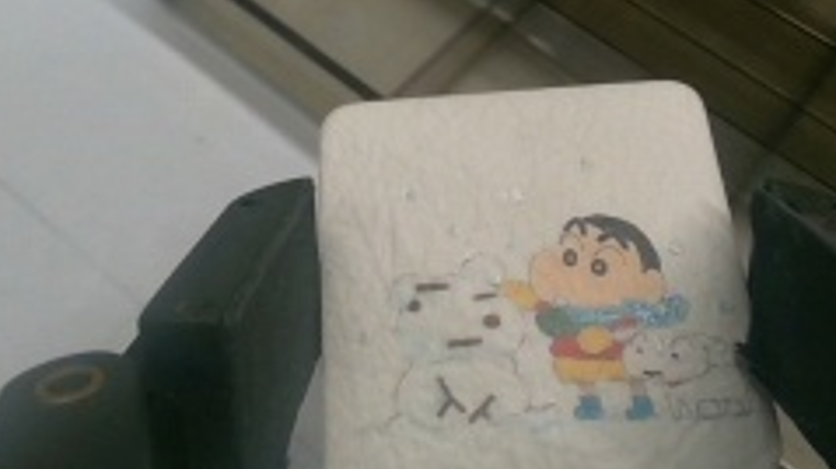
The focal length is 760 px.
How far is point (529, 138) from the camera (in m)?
0.094
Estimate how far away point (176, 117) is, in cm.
18.4
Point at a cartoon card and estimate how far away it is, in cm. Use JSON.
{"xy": [536, 292], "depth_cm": 8.6}
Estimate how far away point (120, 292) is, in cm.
16.3
